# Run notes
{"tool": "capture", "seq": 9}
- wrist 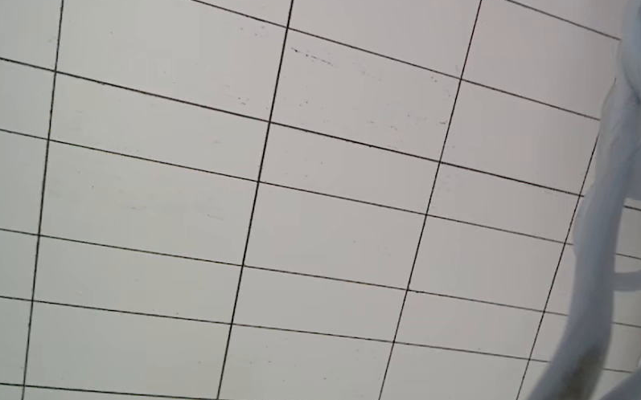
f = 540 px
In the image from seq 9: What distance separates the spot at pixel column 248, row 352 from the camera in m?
Roughly 0.550m.

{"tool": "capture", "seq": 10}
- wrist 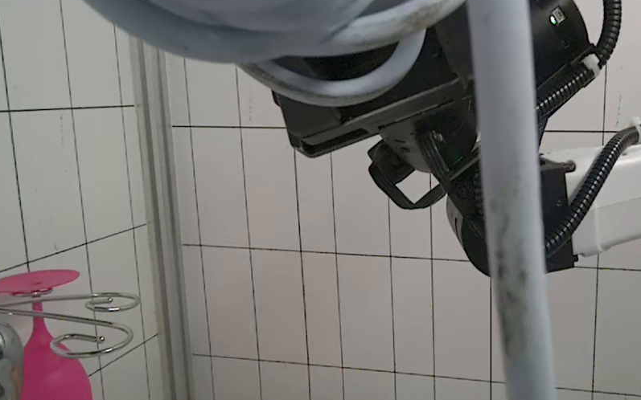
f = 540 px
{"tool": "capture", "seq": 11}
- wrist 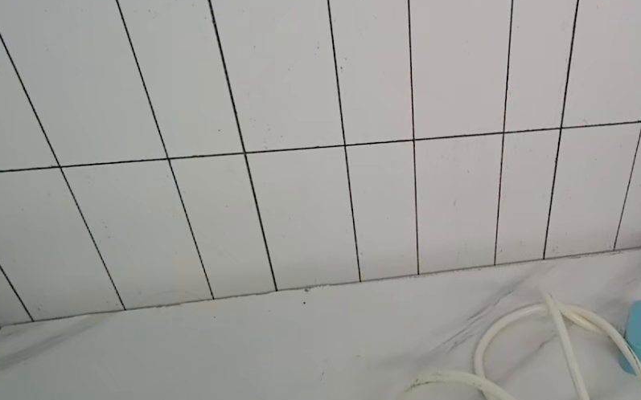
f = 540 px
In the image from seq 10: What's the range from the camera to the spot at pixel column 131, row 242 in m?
Roughly 0.853m from the viewpoint.

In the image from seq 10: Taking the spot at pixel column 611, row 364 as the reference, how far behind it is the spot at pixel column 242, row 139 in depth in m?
0.158m farther.

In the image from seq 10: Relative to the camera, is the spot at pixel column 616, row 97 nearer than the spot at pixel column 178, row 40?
no

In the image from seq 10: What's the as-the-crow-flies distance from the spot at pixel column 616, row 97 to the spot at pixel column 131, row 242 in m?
0.680m or so.

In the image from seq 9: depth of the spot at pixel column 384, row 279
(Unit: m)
I'd say 0.537m.

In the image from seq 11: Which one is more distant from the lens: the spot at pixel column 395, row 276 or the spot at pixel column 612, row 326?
Probably the spot at pixel column 395, row 276.

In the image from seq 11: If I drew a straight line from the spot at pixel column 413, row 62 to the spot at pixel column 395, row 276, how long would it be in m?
The distance is about 0.204m.

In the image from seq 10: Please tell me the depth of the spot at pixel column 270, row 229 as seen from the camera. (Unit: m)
0.823m from the camera.

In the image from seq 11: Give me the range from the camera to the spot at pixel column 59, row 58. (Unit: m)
Somewhere near 0.406m.

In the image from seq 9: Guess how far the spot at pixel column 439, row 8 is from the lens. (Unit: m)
About 0.468m from the camera.

